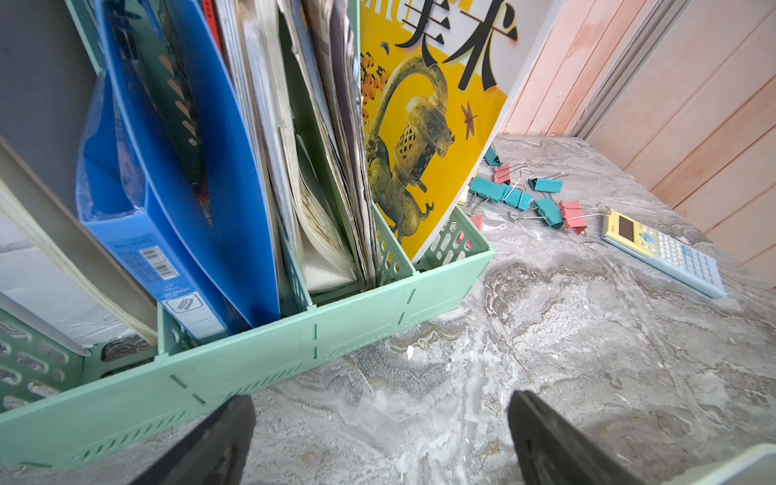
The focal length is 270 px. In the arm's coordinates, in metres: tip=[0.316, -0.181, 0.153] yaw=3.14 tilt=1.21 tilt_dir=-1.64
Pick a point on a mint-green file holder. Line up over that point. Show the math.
Mint-green file holder: at (106, 413)
Spot straight below the gripper: (349, 459)
Error right in the image: about -0.135 m
Error up in the image: about 0.011 m
Image right, in the arm's axes = (cos(yaw), sin(yaw)) = (cos(3.14), sin(3.14)) = (-1.000, 0.002)
Image up, in the arm's axes = (-sin(yaw), cos(yaw)) = (-0.002, -1.000)
Move = error right * image right + error up * image up = -0.135 * (-1.000, 0.002) + 0.011 * (-0.002, -1.000) = (0.135, -0.011) m
Target = tip + move = (0.316, -0.181) + (0.135, -0.011) = (0.451, -0.192) m
Length of the move = sqrt(0.135^2 + (-0.011)^2) = 0.135 m
Lined up before the move (within 0.02 m)? 0.135 >= 0.02, so no
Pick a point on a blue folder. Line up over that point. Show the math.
Blue folder: at (119, 211)
Spot straight below the gripper: (349, 459)
Error right in the image: about -0.103 m
Error up in the image: about 0.053 m
Image right, in the arm's axes = (cos(yaw), sin(yaw)) = (cos(3.14), sin(3.14)) = (-1.000, 0.002)
Image up, in the arm's axes = (-sin(yaw), cos(yaw)) = (-0.002, -1.000)
Move = error right * image right + error up * image up = -0.103 * (-1.000, 0.002) + 0.053 * (-0.002, -1.000) = (0.103, -0.053) m
Target = tip + move = (0.316, -0.181) + (0.103, -0.053) = (0.419, -0.234) m
Length of the move = sqrt(0.103^2 + (-0.053)^2) = 0.116 m
Lined up before the move (within 0.02 m)? 0.116 >= 0.02, so no
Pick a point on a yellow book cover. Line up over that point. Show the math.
Yellow book cover: at (448, 57)
Spot straight below the gripper: (349, 459)
Error right in the image: about 0.046 m
Error up in the image: about 0.214 m
Image right, in the arm's axes = (cos(yaw), sin(yaw)) = (cos(3.14), sin(3.14)) = (-1.000, 0.002)
Image up, in the arm's axes = (-sin(yaw), cos(yaw)) = (-0.002, -1.000)
Move = error right * image right + error up * image up = 0.046 * (-1.000, 0.002) + 0.214 * (-0.002, -1.000) = (-0.046, -0.214) m
Target = tip + move = (0.316, -0.181) + (-0.046, -0.214) = (0.270, -0.395) m
Length of the move = sqrt((-0.046)^2 + (-0.214)^2) = 0.219 m
Lined up before the move (within 0.02 m)? 0.219 >= 0.02, so no
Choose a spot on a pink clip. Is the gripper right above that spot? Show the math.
Pink clip: at (570, 207)
Spot straight below the gripper: (349, 459)
Error right in the image: about 0.307 m
Error up in the image: about 0.285 m
Image right, in the arm's axes = (cos(yaw), sin(yaw)) = (cos(3.14), sin(3.14)) = (-1.000, 0.002)
Image up, in the arm's axes = (-sin(yaw), cos(yaw)) = (-0.002, -1.000)
Move = error right * image right + error up * image up = 0.307 * (-1.000, 0.002) + 0.285 * (-0.002, -1.000) = (-0.308, -0.284) m
Target = tip + move = (0.316, -0.181) + (-0.308, -0.284) = (0.008, -0.465) m
Length of the move = sqrt((-0.308)^2 + (-0.284)^2) = 0.419 m
Lined up (within 0.02 m)? 0.419 >= 0.02, so no
